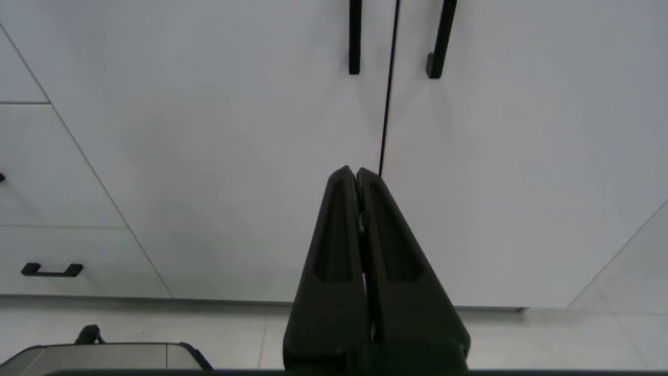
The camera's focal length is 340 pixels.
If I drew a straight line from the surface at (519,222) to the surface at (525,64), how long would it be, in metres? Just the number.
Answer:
0.23
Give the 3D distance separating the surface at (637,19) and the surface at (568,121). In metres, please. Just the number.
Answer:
0.10
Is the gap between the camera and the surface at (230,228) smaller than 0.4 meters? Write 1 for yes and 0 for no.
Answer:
0
